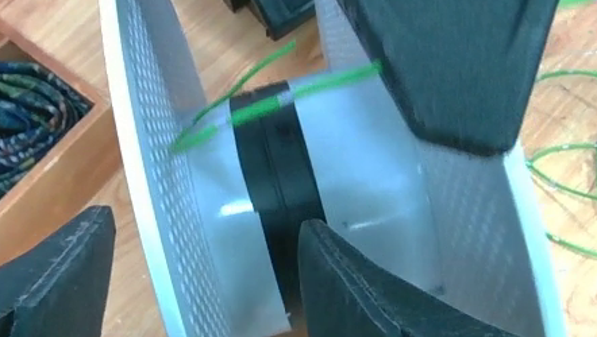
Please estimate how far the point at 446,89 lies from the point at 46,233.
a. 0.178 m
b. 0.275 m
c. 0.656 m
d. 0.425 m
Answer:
b. 0.275 m
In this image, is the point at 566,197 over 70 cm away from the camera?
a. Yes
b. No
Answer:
b. No
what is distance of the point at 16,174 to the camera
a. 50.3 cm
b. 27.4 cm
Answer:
b. 27.4 cm
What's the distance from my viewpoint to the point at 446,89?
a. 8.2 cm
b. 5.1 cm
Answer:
a. 8.2 cm
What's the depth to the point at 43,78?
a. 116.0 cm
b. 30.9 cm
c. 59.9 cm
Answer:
b. 30.9 cm
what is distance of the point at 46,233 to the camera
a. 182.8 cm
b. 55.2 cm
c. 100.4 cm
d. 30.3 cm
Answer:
d. 30.3 cm
